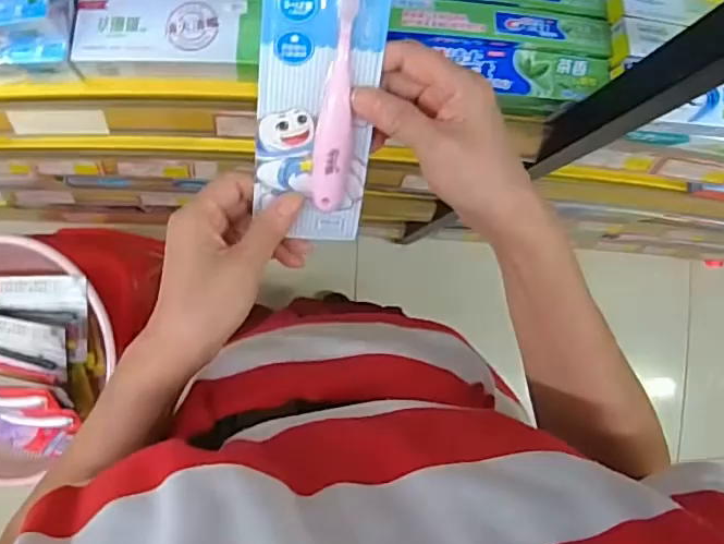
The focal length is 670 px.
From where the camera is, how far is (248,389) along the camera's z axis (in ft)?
1.322

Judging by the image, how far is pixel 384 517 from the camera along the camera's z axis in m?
0.249

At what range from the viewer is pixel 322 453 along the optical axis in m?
0.297

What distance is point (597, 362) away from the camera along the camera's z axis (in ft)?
1.206

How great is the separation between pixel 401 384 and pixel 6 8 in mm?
384

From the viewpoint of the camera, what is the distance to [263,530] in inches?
9.15

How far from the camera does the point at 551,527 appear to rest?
24.4 cm

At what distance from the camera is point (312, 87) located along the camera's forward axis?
0.351 metres

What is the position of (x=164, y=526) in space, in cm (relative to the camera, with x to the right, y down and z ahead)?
(-7.4, 9.8, 23.7)

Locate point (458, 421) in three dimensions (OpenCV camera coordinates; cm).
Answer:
(4.8, 7.2, 32.0)

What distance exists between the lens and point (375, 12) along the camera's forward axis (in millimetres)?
326

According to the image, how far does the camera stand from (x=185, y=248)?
36.9 cm

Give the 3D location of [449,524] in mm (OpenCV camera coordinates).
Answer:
(36, 97, 247)
